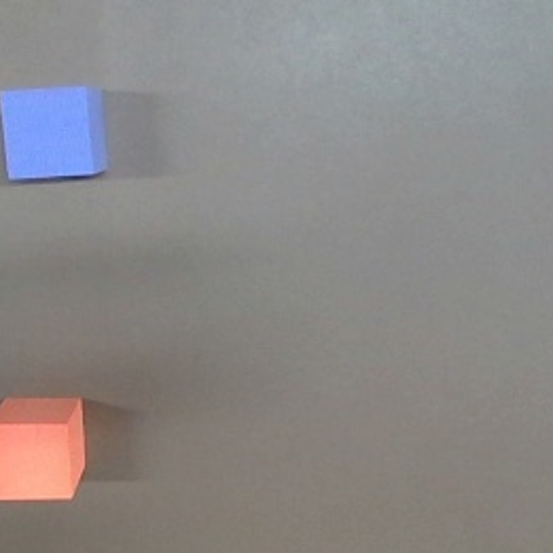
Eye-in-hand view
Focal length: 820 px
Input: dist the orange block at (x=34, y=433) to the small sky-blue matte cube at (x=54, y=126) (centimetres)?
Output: 22.4 cm
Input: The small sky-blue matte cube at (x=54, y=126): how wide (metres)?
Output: 0.066 m
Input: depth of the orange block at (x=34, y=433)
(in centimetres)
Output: 60.7 cm
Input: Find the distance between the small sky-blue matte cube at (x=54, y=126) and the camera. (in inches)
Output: 21.9 in
